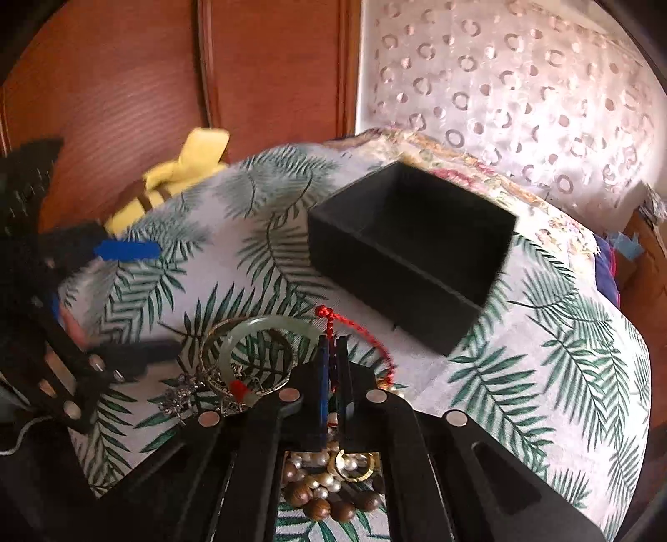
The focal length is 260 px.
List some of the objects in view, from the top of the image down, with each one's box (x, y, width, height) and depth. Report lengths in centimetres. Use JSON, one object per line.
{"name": "yellow cloth", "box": [105, 128, 124, 107], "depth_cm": 50.1}
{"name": "black open box", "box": [308, 162, 208, 193], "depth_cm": 22.3}
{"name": "pale green jade bangle", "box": [217, 315, 105, 69], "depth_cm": 15.6}
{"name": "silver jewelry", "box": [159, 374, 47, 50], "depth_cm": 12.3}
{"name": "gold ring", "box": [327, 449, 48, 33], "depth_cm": 10.2}

